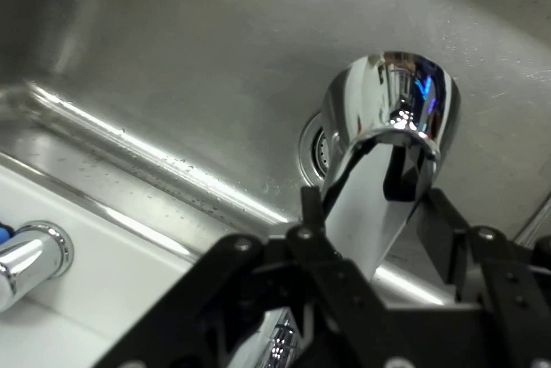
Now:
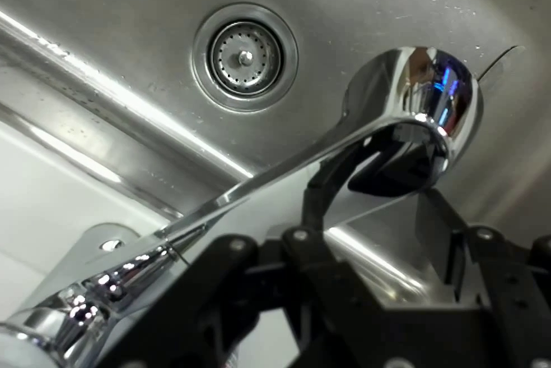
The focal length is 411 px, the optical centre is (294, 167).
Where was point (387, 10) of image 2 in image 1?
[481, 91]
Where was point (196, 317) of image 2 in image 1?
on the gripper
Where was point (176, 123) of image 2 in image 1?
[288, 218]
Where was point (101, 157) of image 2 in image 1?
hidden
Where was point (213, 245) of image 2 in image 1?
on the gripper
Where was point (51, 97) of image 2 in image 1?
[186, 212]
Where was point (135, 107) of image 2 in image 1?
[252, 209]
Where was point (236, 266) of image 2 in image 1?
on the gripper
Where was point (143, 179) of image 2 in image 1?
hidden
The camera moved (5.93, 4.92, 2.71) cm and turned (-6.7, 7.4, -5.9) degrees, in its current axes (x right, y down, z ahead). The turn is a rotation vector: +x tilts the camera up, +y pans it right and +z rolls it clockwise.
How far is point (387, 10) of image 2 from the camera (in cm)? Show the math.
Match in image 1: (481, 91)
Lens distortion: small
With the camera's turn undone = (481, 91) rotated by (6.7, -7.4, 5.9) degrees = (433, 62)
Parallax in y = 62 - 10 = 52 px
Pixels from centre = 62 - 167 = -105 px
Depth = (focal length * move down - pixels from centre * move ahead) / parallax = (411 * 4.92 - (-105) * 2.71) / 52 = (2022.12 - (-284.55)) / 52 = 2306.67 / 52 = 44.4 cm
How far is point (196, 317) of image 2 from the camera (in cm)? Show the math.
Match in image 1: it moves with the camera, so can't triangulate
Depth ≈ 9.0 cm
